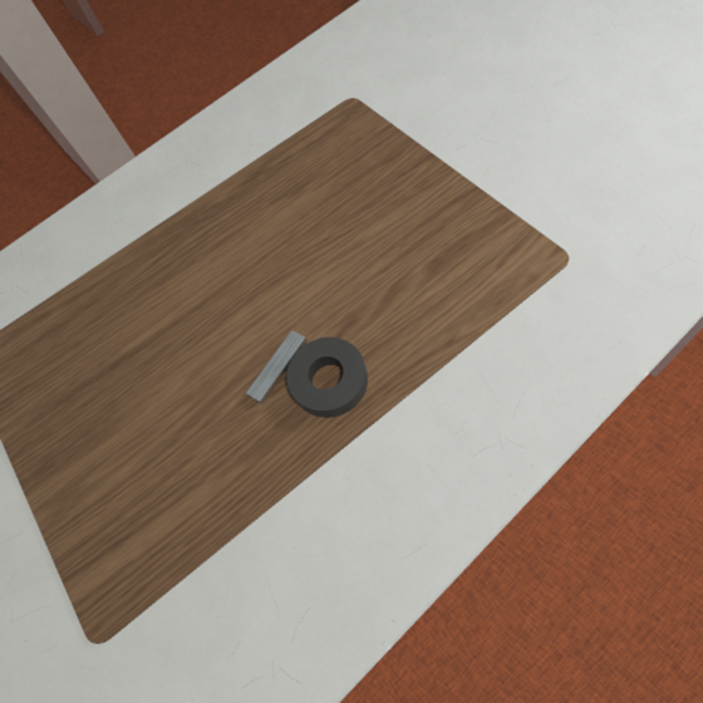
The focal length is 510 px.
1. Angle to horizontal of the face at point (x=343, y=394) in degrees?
1
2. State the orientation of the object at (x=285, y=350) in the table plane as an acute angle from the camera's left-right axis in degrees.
58
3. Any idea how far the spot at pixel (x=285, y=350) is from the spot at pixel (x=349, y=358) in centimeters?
7
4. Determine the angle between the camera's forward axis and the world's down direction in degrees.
28
